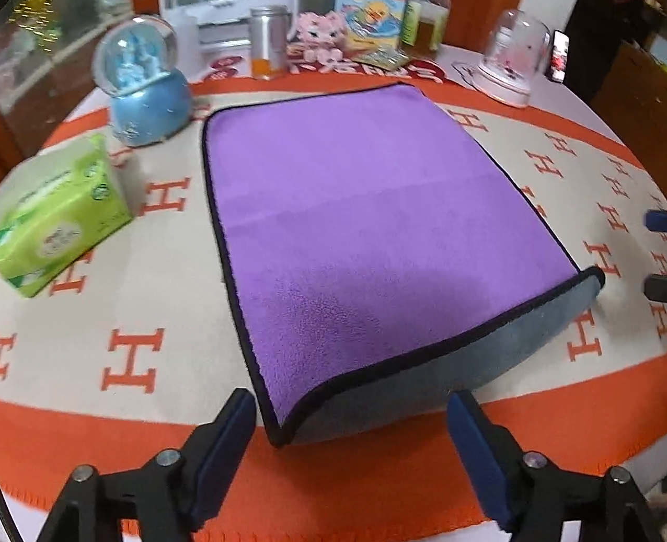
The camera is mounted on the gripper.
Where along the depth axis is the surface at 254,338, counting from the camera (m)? 0.187
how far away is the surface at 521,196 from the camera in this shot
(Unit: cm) 28.2
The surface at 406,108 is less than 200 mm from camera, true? no
